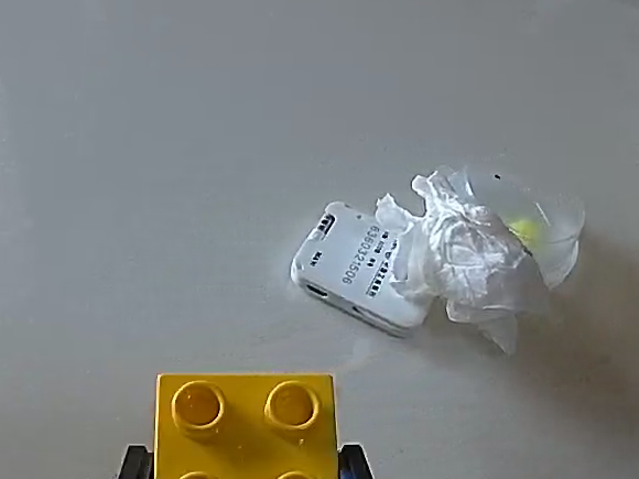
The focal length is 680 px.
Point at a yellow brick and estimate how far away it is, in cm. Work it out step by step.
Position in the image: (245, 445)
Endpoints: (154, 462), (336, 462)
Size in the image = 336 - 154 = 182 px
True size ≈ 3.1 cm
Depth = focal length × true size / size in the image = 680 × 3.1 / 182 = 11.6 cm
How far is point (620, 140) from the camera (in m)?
0.296
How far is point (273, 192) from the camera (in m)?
0.251
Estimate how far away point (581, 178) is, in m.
0.275
